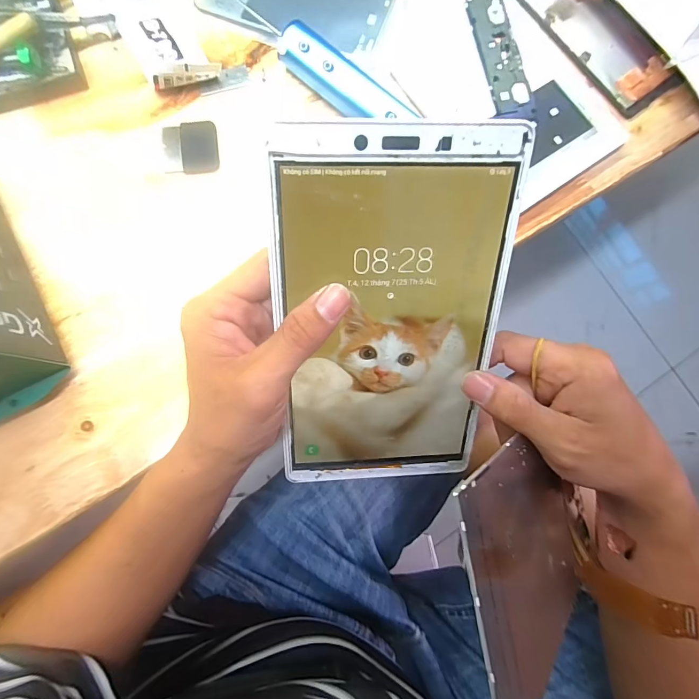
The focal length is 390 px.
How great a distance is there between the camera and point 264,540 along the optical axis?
0.385m

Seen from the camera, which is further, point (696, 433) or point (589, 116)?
point (696, 433)

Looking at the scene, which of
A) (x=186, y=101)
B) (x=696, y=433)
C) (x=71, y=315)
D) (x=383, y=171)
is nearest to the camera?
(x=383, y=171)

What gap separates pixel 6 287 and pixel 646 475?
0.362 meters

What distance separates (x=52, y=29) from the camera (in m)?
0.252

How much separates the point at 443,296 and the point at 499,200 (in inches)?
2.04

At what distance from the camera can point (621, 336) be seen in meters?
0.992

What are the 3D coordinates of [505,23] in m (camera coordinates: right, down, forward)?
(0.121, -0.253, 0.297)

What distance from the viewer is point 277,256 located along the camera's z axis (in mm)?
183

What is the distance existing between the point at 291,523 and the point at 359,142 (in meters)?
0.347

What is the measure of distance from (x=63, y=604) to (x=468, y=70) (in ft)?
1.478

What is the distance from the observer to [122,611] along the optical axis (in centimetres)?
23.4

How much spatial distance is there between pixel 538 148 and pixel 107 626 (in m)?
0.433

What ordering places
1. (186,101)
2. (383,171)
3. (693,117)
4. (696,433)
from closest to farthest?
(383,171)
(186,101)
(693,117)
(696,433)

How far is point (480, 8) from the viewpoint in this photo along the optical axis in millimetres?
297

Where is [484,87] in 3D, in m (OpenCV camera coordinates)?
(0.102, -0.200, 0.292)

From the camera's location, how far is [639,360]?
1004 millimetres

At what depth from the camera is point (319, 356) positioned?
0.211 meters

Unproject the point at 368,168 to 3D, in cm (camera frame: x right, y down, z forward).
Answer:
(0.8, -8.0, 16.9)

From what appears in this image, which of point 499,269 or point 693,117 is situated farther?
point 693,117

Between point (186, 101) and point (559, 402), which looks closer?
point (559, 402)

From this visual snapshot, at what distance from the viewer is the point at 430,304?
20.4cm

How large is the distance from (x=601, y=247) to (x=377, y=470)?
256.4 cm
